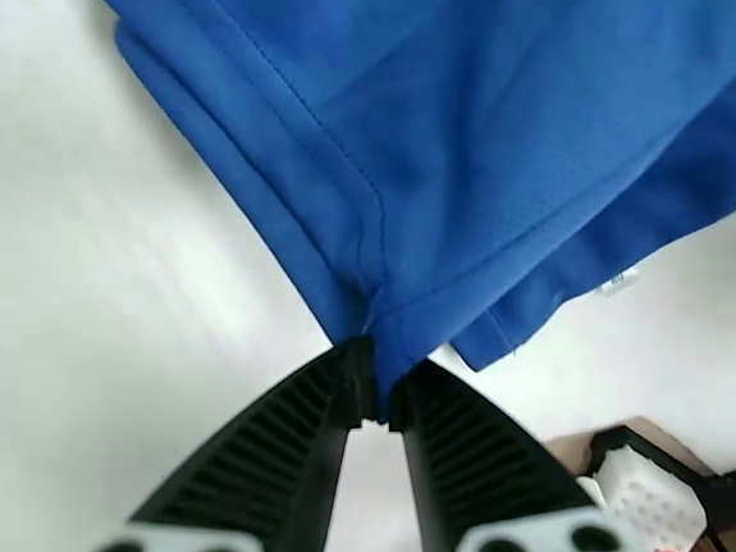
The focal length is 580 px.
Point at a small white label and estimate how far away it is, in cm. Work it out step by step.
Pixel: (630, 276)
Endpoints: (601, 291), (637, 273)
Apparent size = sqrt((637 - 601)^2 + (291 - 273)^2) = 40 px
Real size ≈ 1.4 cm
Distance from the camera = focal length * real size / apparent size = 580 * 1.4 / 40 = 20.3 cm
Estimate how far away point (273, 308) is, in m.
0.202
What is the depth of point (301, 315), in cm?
20.4
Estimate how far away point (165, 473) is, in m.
0.243
